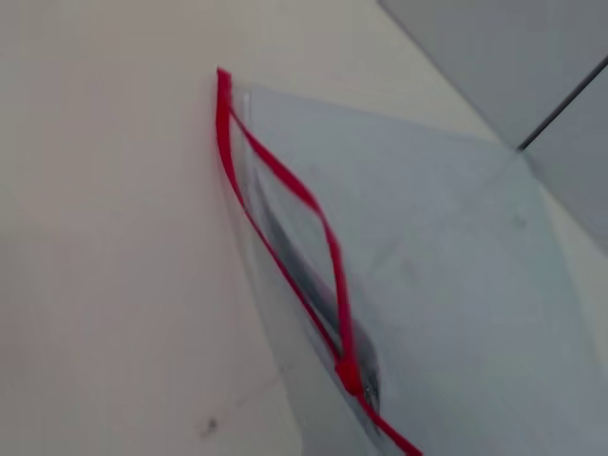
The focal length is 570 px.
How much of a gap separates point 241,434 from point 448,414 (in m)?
0.117

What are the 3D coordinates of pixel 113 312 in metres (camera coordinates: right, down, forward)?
(-0.088, 0.037, 0.260)

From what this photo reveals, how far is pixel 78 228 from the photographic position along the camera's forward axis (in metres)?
0.274

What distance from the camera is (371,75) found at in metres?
0.429

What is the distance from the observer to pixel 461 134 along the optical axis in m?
0.438

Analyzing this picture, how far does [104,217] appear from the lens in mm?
282

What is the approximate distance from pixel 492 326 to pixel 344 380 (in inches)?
4.54

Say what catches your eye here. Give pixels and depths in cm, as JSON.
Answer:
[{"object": "slider", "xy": [349, 372], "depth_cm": 29.0}, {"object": "bag", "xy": [427, 246], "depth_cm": 36.7}, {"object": "parted zipper", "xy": [286, 181], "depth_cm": 34.1}]

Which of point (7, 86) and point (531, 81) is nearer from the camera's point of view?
point (7, 86)

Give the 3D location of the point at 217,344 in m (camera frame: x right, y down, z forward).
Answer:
(-0.044, 0.054, 0.271)

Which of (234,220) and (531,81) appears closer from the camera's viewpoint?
(234,220)

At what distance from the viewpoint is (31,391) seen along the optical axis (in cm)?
23.3

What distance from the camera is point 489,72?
0.455 meters

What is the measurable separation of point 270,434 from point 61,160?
0.549 ft

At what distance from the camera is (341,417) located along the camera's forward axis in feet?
0.905

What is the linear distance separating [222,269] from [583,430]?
0.745 feet

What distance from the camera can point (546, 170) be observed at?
1.480ft

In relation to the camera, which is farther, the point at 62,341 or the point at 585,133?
the point at 585,133
